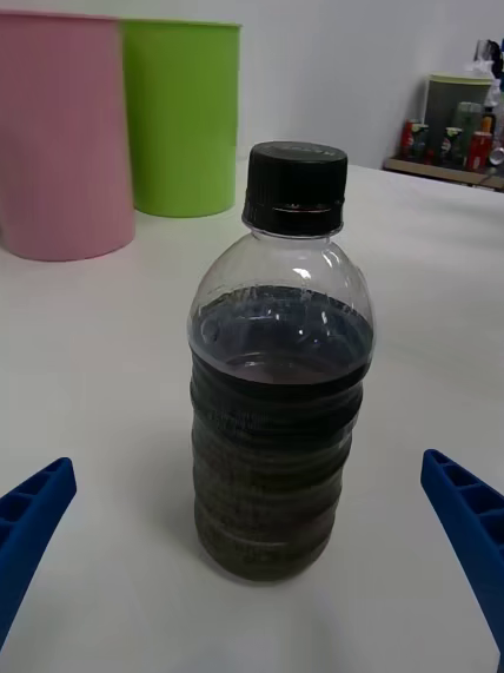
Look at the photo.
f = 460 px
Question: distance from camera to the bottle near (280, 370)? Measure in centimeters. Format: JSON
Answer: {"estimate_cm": 14.7}

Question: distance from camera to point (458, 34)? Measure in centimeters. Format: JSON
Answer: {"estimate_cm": 165.7}

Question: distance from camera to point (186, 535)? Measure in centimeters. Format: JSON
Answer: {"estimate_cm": 22.9}

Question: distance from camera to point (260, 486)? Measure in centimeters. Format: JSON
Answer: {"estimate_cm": 17.6}

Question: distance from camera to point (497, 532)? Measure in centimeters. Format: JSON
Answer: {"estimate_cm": 11.4}

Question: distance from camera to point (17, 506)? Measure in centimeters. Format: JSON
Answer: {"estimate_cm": 12.4}

